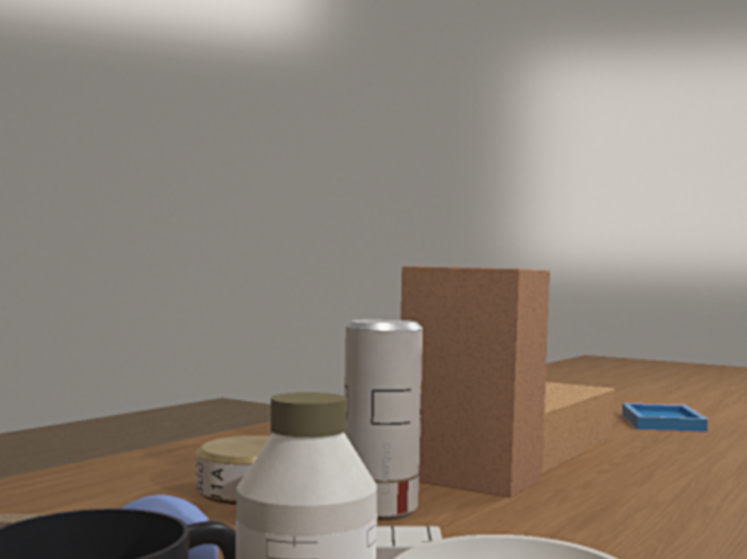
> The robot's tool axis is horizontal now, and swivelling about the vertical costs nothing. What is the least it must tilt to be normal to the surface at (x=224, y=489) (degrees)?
0°
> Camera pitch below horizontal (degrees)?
0°
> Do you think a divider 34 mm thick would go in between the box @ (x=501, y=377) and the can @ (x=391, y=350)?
yes
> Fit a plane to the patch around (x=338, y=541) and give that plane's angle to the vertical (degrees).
0°
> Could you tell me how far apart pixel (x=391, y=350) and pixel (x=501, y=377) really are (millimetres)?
112 mm
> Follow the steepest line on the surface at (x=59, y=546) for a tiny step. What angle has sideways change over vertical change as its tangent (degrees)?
1°
